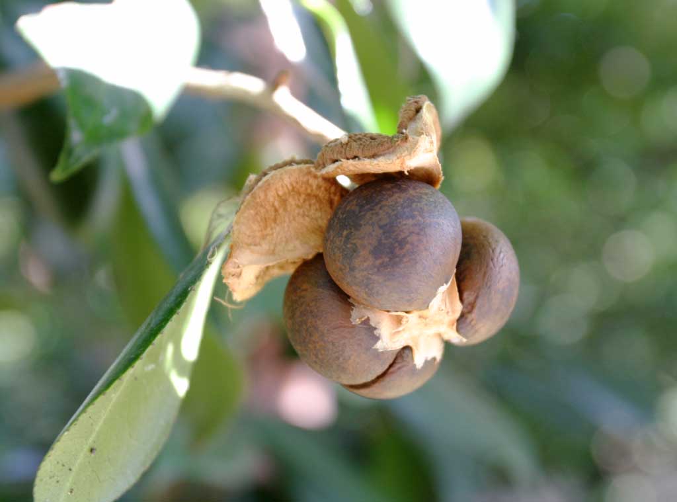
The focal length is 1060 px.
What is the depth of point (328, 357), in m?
0.122
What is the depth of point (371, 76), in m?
0.186
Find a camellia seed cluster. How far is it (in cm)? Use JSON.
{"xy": [372, 258], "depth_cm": 11.6}
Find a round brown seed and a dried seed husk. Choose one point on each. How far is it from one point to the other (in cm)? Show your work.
Round brown seed: pixel (393, 245), depth ≈ 11.6 cm
Dried seed husk: pixel (278, 224), depth ≈ 12.6 cm
Difference across the image ≈ 1.3 cm
Depth difference = 12.6 − 11.6 = 1.0 cm
Distance = √(difference across the image² + depth difference²) = √(1.3² + 1.0²) = 1.6 cm
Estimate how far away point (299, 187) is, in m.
0.126
